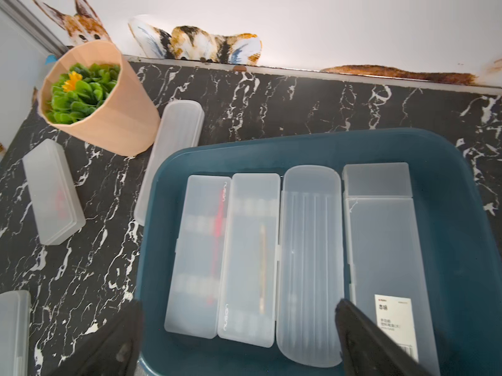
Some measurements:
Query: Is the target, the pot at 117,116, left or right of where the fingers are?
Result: Left
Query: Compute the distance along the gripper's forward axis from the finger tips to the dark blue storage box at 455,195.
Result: 4.9 in
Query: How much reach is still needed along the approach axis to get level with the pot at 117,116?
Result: 9.1 in
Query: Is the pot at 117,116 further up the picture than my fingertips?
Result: Yes
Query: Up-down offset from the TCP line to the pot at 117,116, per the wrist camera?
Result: Up by 1.7 in
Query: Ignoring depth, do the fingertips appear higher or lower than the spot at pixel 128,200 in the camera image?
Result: Lower
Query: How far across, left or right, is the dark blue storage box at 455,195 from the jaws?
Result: Right by 8.4 in
